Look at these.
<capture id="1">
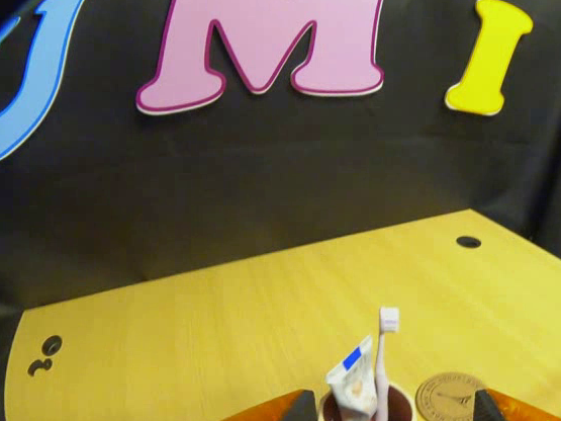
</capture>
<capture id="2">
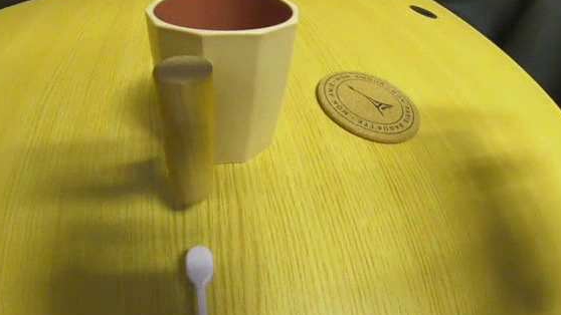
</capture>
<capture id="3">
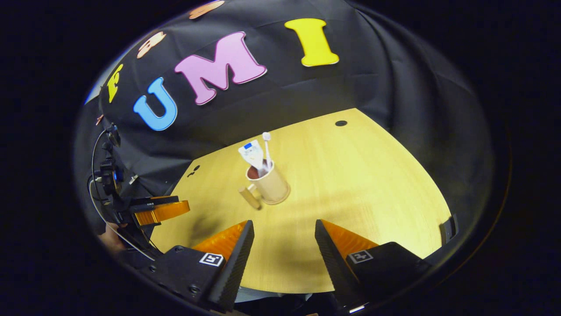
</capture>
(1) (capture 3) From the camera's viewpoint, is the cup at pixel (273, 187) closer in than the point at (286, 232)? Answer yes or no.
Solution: no
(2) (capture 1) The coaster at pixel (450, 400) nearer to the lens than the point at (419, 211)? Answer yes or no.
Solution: yes
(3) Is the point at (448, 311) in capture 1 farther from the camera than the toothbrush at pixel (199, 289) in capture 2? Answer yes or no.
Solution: yes
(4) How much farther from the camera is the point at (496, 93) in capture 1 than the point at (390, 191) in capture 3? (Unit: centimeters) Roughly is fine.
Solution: 28 cm
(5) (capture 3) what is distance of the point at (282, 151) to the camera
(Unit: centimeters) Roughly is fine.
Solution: 56 cm
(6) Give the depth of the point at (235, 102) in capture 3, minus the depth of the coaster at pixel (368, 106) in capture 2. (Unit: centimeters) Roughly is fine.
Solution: 33 cm
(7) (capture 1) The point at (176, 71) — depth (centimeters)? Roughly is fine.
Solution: 39 cm
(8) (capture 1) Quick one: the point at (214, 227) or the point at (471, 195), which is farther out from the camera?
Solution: the point at (471, 195)
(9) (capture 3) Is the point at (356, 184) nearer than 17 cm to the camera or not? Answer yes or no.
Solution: no
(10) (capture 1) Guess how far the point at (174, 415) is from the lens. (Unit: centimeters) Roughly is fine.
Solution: 30 cm
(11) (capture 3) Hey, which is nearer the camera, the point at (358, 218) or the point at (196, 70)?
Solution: the point at (358, 218)
